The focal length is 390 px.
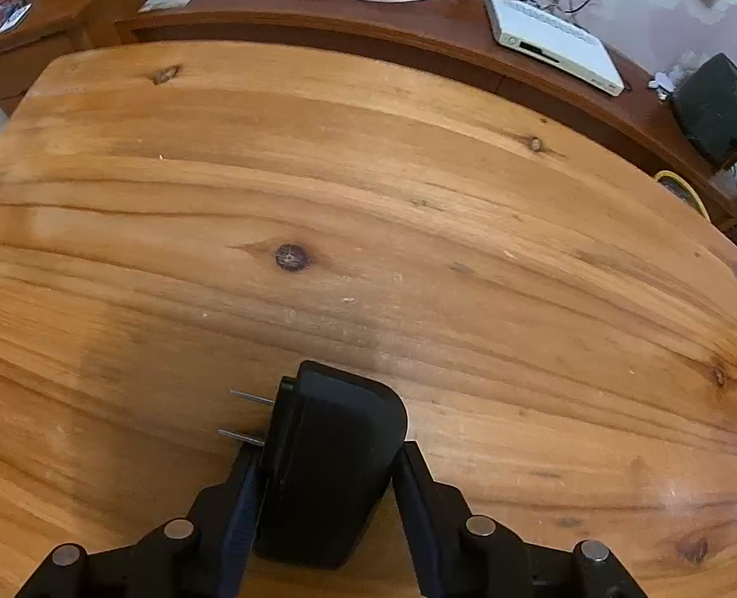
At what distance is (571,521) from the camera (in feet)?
0.440

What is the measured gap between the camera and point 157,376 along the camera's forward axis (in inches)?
4.95

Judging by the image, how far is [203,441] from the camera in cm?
12.2

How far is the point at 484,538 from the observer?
0.211ft

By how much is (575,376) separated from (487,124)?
5.23 inches

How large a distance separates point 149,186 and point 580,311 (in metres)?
0.201

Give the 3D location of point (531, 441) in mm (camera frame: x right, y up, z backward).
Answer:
(68, -55, -142)

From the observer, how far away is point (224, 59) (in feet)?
0.581

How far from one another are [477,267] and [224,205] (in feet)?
0.352

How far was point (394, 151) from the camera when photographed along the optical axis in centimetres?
17.1

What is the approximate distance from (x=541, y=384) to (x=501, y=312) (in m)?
0.035

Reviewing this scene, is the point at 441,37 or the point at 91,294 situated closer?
the point at 91,294

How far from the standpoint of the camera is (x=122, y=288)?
13.3cm

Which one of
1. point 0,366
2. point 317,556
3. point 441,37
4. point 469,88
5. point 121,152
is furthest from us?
point 441,37

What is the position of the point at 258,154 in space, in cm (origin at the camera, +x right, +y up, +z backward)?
(-4.7, 6.5, -16.0)

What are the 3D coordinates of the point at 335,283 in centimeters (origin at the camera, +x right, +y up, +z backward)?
(-1.2, 0.6, -14.7)

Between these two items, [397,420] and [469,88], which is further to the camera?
[469,88]

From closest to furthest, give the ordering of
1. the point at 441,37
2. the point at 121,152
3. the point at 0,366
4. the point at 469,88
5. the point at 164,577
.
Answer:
1. the point at 164,577
2. the point at 0,366
3. the point at 121,152
4. the point at 469,88
5. the point at 441,37

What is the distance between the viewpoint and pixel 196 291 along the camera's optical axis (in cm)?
13.8

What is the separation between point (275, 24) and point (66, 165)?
71.9 centimetres

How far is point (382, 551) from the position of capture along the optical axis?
0.393 feet

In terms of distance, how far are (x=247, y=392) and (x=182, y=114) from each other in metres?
0.138

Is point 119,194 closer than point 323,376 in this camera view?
No
